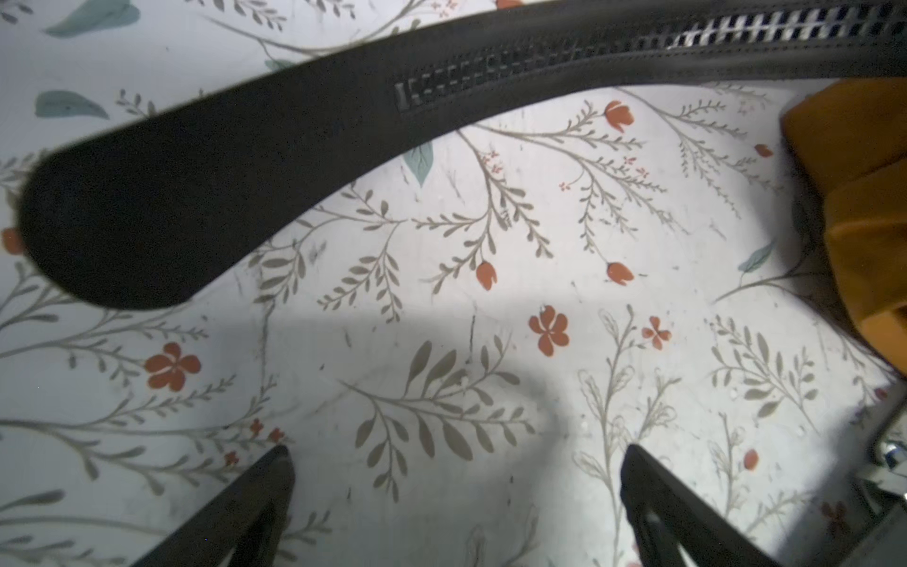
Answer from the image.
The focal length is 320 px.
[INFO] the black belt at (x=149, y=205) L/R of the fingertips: left
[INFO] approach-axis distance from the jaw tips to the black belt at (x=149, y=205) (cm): 4
